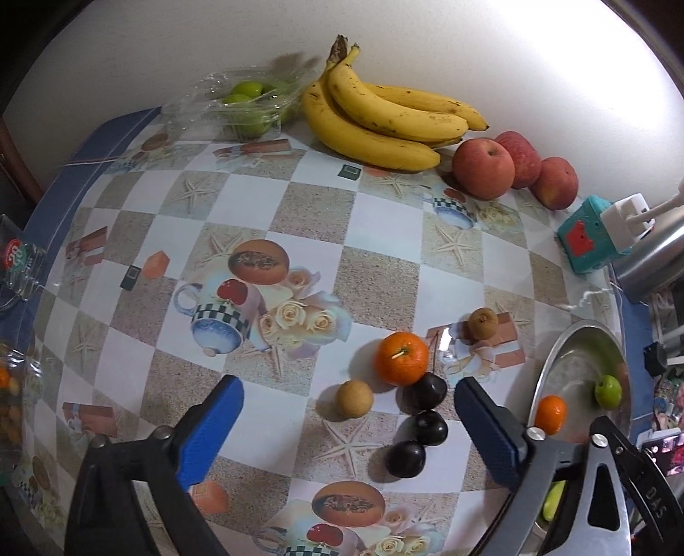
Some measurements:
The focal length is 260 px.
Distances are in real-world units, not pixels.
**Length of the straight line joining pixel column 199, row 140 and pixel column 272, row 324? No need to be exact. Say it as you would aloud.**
Two hundred eighty millimetres

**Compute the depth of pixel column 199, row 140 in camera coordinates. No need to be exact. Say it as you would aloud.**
Two hundred sixty-one millimetres

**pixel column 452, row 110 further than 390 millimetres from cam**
No

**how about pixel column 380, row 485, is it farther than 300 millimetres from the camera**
No

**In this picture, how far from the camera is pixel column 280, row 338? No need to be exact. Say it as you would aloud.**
One hundred eighty-nine millimetres

